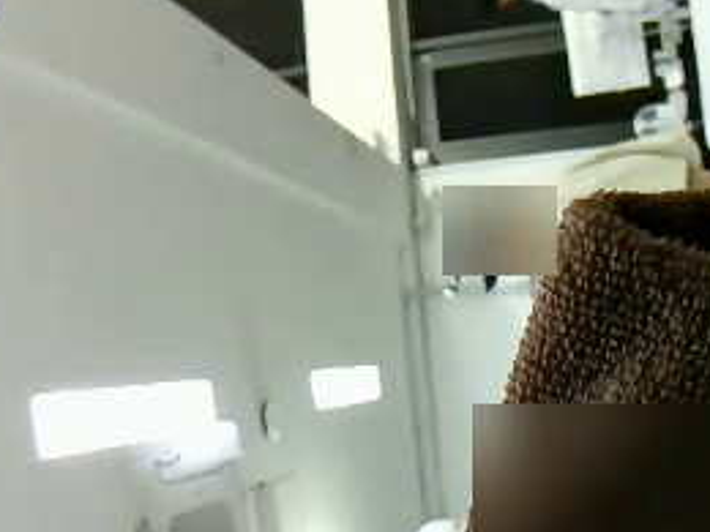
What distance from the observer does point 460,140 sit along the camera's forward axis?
632.2 cm

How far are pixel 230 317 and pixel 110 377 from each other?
863mm

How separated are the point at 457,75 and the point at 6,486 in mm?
4684

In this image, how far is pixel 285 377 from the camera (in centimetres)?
416.7

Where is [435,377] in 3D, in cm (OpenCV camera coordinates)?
(47.3, 65.9, 586.0)

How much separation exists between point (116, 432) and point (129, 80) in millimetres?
1214

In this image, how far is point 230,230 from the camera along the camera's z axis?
12.924 feet

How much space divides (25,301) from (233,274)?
130.5cm

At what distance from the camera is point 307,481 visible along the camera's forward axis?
416.7cm

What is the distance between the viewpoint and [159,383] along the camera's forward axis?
10.647 ft

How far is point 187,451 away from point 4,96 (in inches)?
52.66

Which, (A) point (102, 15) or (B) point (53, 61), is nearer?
(B) point (53, 61)

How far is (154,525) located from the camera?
3.03 meters

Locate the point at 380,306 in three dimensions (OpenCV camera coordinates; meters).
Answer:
(0.141, 0.224, 5.514)

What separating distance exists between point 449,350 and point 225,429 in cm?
247.1

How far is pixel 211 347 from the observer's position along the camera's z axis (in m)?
3.60

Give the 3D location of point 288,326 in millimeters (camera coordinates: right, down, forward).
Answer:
(-288, 252, 4260)

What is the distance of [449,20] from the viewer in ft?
21.35

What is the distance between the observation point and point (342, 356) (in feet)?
15.85
